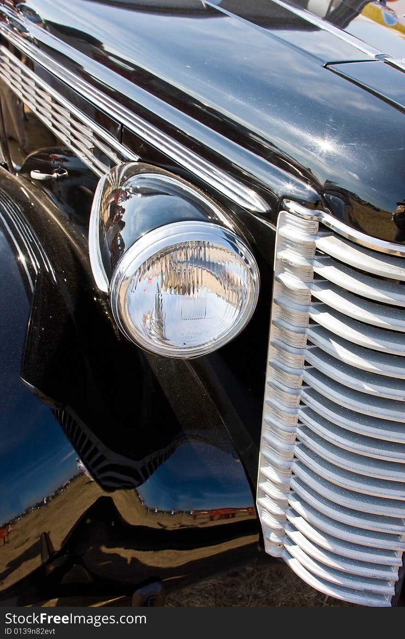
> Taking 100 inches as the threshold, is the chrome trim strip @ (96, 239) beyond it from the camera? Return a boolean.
False
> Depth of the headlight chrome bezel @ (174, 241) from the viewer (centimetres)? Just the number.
133.7
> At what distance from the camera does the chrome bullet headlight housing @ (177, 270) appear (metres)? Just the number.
1.347
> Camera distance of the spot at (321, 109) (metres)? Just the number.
1.420
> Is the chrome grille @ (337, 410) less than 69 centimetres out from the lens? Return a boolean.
False
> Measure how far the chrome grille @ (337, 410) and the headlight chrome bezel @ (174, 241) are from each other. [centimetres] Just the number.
36.6
